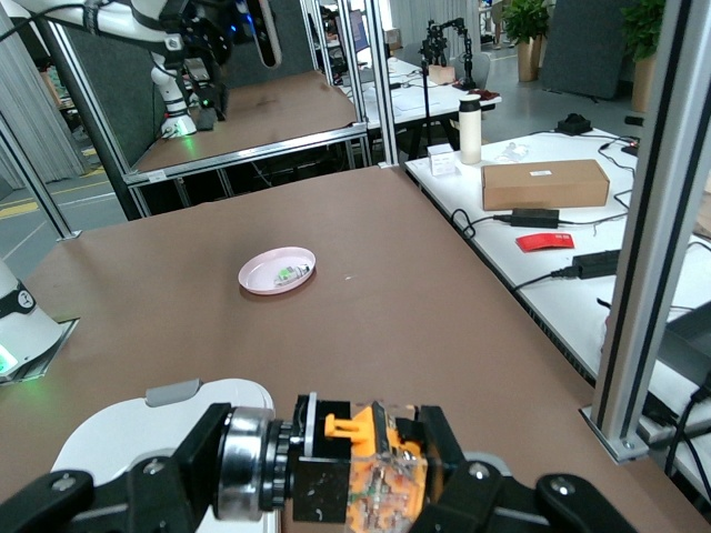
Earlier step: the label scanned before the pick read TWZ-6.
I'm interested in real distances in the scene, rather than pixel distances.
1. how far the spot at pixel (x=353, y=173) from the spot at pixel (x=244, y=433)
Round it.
57 in
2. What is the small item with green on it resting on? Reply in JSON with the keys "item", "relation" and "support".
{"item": "small clear item with green on it", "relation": "on", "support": "pale pink plate"}
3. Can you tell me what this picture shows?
A robot workspace with a brown table, a gripper in the foreground, and white tables holding a cardboard box, a bottle and cables to the right and behind.
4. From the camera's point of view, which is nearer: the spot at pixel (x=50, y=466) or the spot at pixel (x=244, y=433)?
The spot at pixel (x=244, y=433)
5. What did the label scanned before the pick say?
It read TWZ-6.
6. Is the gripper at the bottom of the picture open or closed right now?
It looks closed around a clear and orange object.
